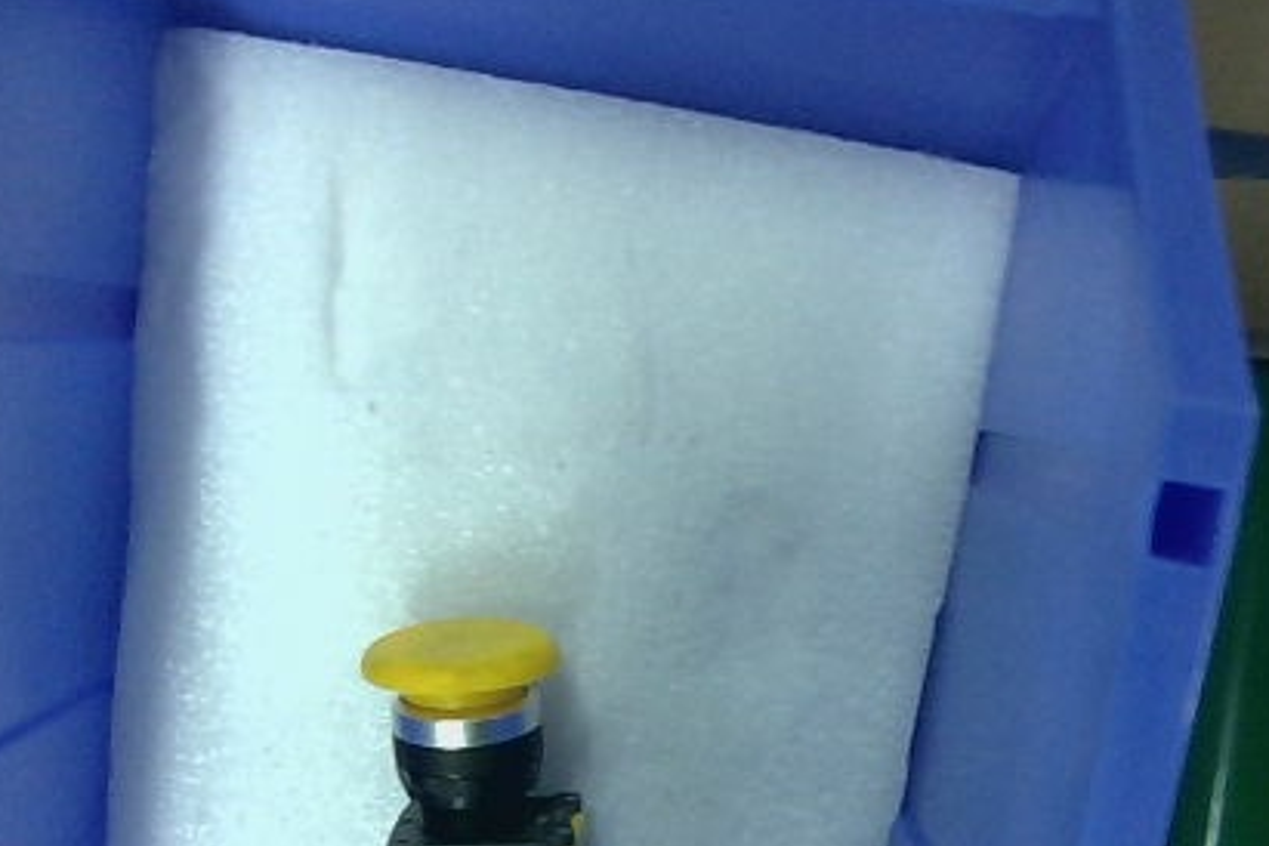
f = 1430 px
Prompt: Give the depth of the yellow-capped button at (446, 662) relative to the camera. Round it.
Response: Approximately 27 cm.

Prompt: From end to end, how long is the yellow-capped button at (446, 662)? Round it.
Response: About 4 cm.

